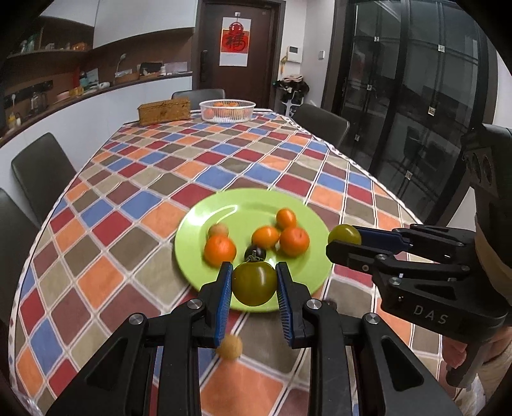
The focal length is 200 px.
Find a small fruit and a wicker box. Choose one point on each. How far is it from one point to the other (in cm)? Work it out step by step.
Small fruit: pixel (294, 239), depth ≈ 24.8 cm
Wicker box: pixel (169, 110), depth ≈ 75.6 cm
Difference in the image plane ≈ 68.6 cm
Depth difference = 75.6 - 24.8 = 50.8 cm
Distance = √(difference in the image plane² + depth difference²) = √(68.6² + 50.8²) = 85.4 cm
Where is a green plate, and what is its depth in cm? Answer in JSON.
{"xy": [246, 210], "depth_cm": 32.8}
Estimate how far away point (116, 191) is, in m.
0.357
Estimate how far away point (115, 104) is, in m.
1.305
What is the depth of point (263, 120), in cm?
84.6
